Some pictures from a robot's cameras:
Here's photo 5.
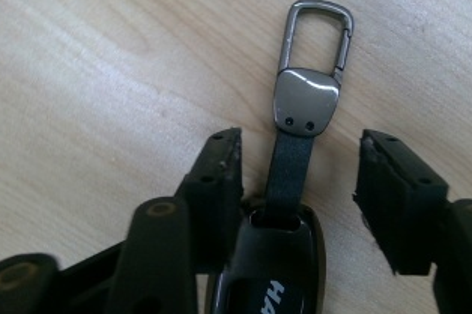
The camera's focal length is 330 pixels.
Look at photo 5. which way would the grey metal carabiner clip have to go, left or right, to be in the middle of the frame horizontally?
left
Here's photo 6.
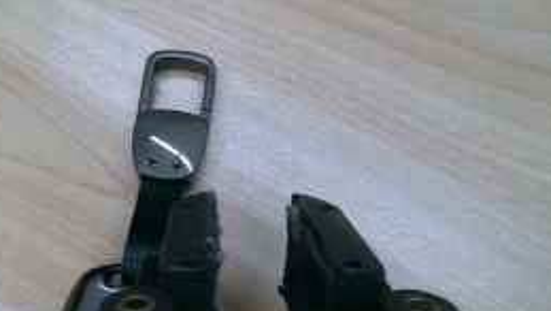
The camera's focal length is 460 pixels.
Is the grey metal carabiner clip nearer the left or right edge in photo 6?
left
